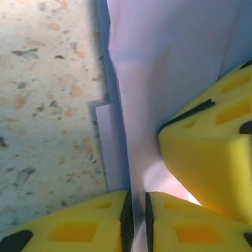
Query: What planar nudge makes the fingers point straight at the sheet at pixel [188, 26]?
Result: Right 1.7 cm, then up 5.6 cm
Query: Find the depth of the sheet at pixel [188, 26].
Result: 9.3 cm
